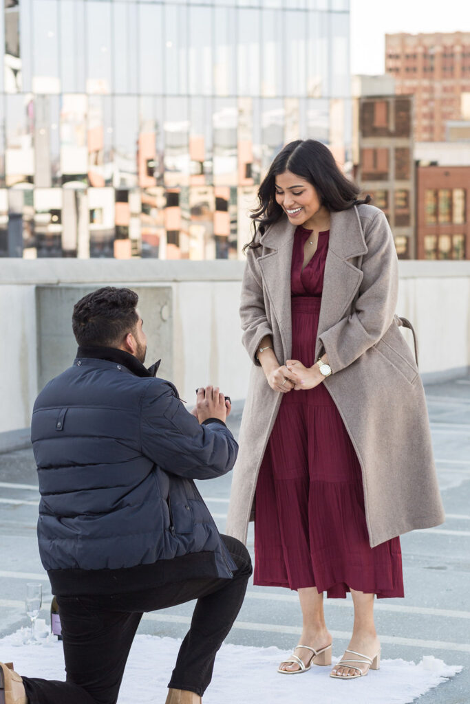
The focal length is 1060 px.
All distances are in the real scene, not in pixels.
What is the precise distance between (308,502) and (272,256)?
0.91 meters

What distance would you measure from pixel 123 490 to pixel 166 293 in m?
6.62

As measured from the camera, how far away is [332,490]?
12.4ft

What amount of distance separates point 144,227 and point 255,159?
6.28m

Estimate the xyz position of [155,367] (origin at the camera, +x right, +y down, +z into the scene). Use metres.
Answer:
(-0.24, 0.05, 3.16)

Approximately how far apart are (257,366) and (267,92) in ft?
160

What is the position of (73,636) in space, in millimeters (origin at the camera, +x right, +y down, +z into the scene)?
(-455, 801, 2998)

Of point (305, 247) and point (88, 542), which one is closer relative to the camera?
point (88, 542)

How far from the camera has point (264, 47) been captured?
50.8m

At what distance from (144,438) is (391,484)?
124 cm

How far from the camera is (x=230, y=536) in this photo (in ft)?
11.7

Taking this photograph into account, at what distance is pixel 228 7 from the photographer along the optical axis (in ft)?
166

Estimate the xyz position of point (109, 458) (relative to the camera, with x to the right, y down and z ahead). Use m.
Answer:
(-0.34, 0.29, 2.89)

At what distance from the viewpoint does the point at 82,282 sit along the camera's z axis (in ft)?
31.6

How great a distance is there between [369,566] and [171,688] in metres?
0.93

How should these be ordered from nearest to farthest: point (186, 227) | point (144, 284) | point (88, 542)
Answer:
point (88, 542), point (144, 284), point (186, 227)

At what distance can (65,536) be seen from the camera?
291 centimetres

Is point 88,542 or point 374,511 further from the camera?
point 374,511

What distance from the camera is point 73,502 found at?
9.48 ft

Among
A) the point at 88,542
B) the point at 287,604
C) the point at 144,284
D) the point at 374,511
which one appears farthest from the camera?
the point at 144,284

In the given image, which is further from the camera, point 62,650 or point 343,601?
point 343,601

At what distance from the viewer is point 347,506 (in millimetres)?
3799

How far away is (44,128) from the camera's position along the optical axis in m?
48.3
